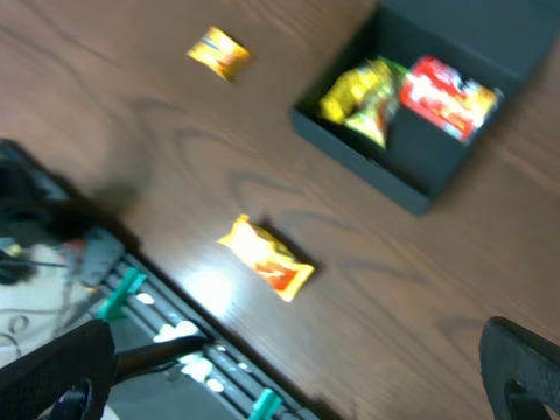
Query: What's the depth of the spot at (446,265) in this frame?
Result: It's about 459 millimeters away.
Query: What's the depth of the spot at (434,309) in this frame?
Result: It's about 451 millimeters away.
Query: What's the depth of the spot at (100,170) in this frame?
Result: It's about 580 millimeters away.
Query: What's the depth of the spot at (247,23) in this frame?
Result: It's about 589 millimeters away.
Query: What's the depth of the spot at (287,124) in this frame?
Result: It's about 540 millimeters away.
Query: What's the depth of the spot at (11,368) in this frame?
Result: It's about 69 millimeters away.
